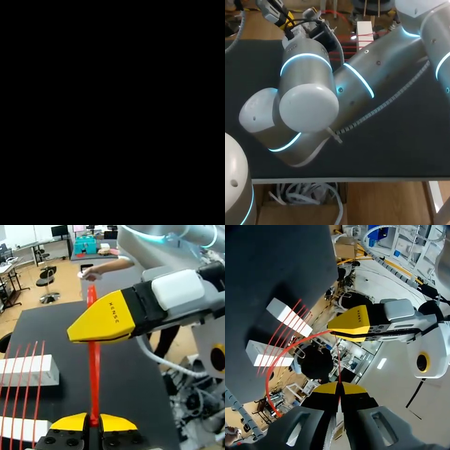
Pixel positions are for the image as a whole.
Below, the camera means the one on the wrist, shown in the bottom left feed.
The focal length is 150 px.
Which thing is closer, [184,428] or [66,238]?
[184,428]

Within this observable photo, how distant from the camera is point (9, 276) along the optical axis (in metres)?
2.27

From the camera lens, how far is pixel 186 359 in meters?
1.16

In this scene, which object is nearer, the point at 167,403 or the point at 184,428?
the point at 167,403

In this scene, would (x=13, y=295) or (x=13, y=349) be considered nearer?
(x=13, y=349)

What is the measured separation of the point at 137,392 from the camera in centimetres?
48.7

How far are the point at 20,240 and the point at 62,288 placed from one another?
10.952 ft

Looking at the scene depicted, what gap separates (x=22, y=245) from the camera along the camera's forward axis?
3536mm

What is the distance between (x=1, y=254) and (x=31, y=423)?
546.5cm

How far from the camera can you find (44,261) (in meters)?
3.88

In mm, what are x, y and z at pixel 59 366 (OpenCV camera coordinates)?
(-212, 113, 542)

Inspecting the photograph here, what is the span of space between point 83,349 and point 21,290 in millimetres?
2984

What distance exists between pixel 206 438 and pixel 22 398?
4.347 ft

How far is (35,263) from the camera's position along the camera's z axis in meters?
3.79

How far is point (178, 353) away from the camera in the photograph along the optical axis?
5.284ft

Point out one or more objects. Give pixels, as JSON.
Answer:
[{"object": "thin red tape", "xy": [93, 368]}]

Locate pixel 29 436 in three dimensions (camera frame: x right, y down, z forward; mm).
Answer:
(-207, 249, 261)

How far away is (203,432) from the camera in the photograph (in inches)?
32.63
